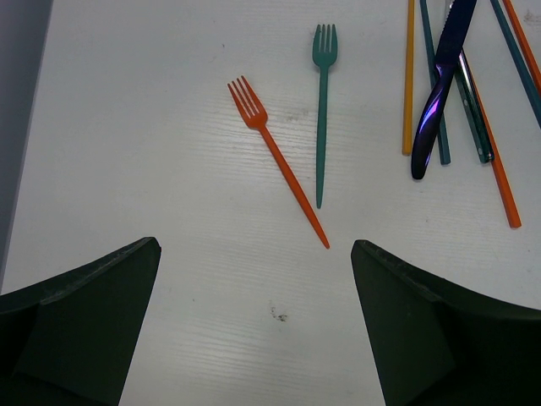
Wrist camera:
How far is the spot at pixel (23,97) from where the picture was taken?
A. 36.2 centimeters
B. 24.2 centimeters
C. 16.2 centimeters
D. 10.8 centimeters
A. 36.2 centimeters
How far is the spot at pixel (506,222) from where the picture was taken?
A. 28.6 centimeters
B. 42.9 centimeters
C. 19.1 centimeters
A. 28.6 centimeters
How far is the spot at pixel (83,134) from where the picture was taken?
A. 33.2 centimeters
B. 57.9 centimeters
A. 33.2 centimeters
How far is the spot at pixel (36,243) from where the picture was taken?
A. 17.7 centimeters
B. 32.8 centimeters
B. 32.8 centimeters
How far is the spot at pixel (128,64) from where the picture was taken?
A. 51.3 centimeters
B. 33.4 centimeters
B. 33.4 centimeters
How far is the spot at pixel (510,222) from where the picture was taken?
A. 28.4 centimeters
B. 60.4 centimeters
A. 28.4 centimeters
